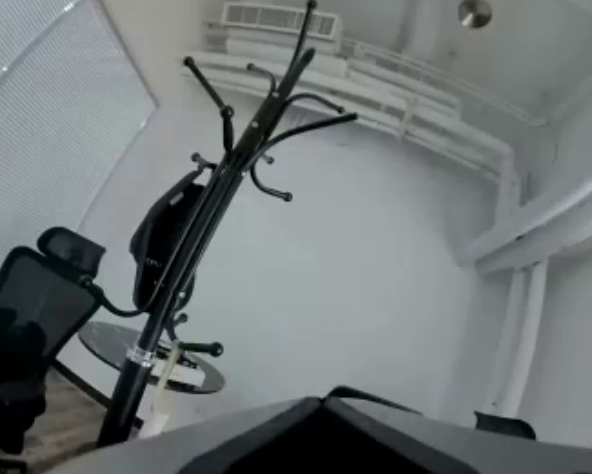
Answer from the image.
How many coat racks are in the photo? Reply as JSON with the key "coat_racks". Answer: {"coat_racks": 1}
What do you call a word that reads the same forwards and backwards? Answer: A word that reads the same in both directions is called a palindrome.
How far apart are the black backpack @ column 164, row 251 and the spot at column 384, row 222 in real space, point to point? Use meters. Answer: 1.720
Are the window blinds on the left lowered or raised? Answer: The blinds are lowered, covering the window.
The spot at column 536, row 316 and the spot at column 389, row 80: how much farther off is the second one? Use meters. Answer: 0.679
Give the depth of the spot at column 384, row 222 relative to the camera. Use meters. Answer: 1.932
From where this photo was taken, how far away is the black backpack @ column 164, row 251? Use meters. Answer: 0.450
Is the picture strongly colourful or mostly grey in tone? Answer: The picture is mostly grey, with very muted colours.
